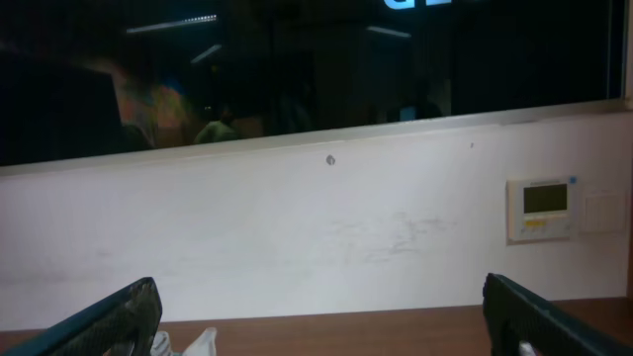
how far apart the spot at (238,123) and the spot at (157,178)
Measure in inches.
8.3in

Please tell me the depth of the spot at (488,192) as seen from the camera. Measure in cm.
62.9cm

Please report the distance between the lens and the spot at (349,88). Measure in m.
0.671m

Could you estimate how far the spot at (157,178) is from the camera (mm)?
689mm

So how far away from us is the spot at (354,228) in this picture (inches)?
26.3in

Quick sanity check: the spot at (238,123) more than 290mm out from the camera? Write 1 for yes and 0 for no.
1

